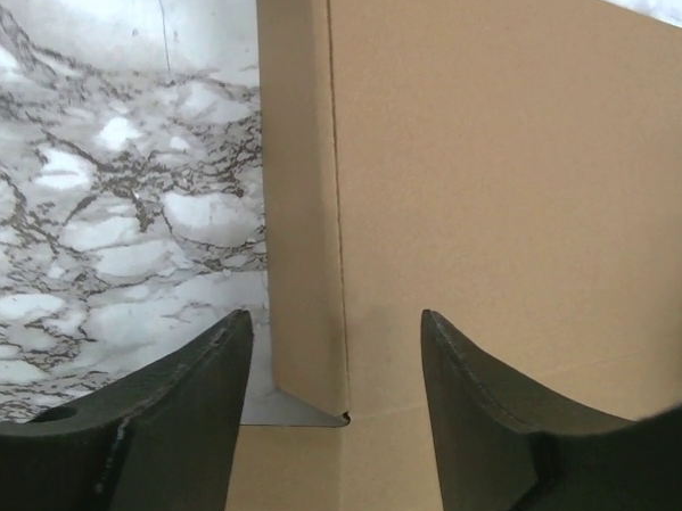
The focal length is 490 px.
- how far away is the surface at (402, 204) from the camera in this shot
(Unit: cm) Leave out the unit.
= 18.5
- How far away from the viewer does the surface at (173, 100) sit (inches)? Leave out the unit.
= 8.1
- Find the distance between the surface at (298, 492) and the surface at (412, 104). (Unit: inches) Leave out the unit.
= 6.0
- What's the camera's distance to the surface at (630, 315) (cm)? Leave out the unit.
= 24.9
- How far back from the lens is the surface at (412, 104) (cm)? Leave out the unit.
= 18.7
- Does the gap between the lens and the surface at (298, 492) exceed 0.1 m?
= yes
